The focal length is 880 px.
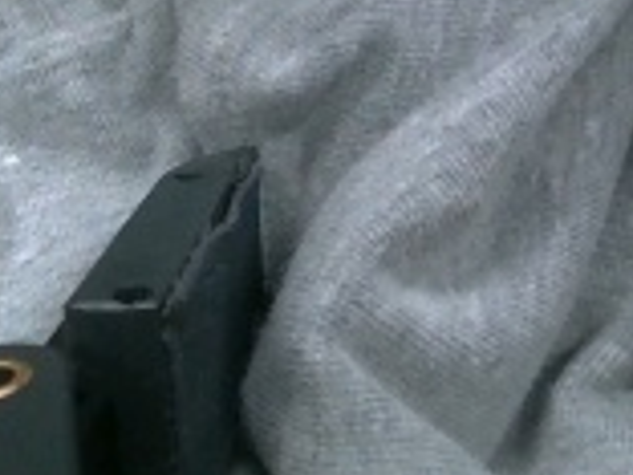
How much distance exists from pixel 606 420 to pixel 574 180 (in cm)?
2.3

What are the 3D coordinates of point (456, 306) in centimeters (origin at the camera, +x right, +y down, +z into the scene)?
(1.3, 0.6, 7.8)

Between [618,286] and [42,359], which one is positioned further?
[618,286]

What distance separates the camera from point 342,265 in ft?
0.249

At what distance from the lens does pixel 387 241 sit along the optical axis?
0.248 ft

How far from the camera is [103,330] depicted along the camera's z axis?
68mm

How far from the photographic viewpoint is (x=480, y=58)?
0.082m

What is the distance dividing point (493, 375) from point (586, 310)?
0.65 inches

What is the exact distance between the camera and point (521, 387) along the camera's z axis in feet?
0.269

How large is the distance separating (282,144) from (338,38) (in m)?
0.014

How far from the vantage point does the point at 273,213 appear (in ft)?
0.309

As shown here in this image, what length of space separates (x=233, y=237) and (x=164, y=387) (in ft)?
0.059

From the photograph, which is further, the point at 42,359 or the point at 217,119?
the point at 217,119

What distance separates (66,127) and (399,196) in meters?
0.050

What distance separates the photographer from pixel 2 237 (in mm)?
103

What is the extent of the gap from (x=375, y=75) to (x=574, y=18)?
2.0 centimetres

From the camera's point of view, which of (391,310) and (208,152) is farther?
(208,152)

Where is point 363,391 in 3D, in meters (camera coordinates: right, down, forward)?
(0.004, 0.013, 0.076)

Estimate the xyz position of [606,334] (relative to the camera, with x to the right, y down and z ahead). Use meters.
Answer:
(0.030, 0.010, 0.088)

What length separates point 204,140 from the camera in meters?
0.100

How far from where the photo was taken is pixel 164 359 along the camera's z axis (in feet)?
0.224
